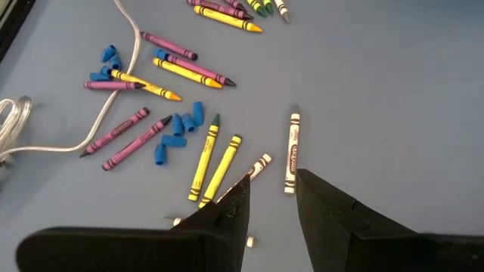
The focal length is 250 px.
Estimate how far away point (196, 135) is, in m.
0.260
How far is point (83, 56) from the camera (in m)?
0.316
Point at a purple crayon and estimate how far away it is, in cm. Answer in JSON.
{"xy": [162, 42], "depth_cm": 29.3}
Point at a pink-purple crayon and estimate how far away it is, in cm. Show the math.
Location: (147, 135)
Edge pixels: (103, 169), (171, 116)
Size in pixels = √((171 − 103)² + (169 − 116)²) = 86 px
True size ≈ 9.2 cm
Distance from the camera = focal length × true size ÷ size in pixels = 250 × 9.2 ÷ 86 = 26.7 cm
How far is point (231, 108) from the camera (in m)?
0.263
